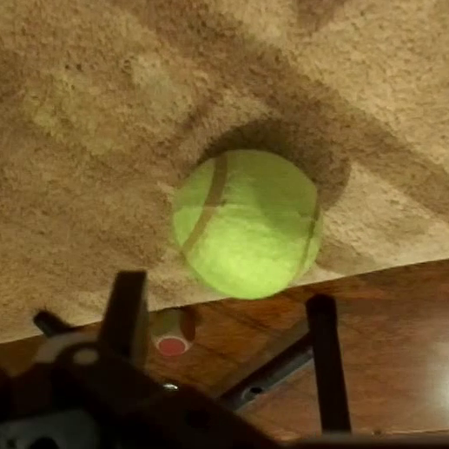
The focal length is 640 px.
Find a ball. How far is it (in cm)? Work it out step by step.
Position in the image: (247, 225)
Opposite edges: (246, 149), (246, 299)
Size in pixels = 299 - 149 = 150 px
Real size ~ 6.1 cm
Depth = focal length * real size / size in pixels = 640 * 6.1 / 150 = 26.0 cm
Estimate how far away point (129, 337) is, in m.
0.126
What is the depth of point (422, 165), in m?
0.280
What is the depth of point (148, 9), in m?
0.237
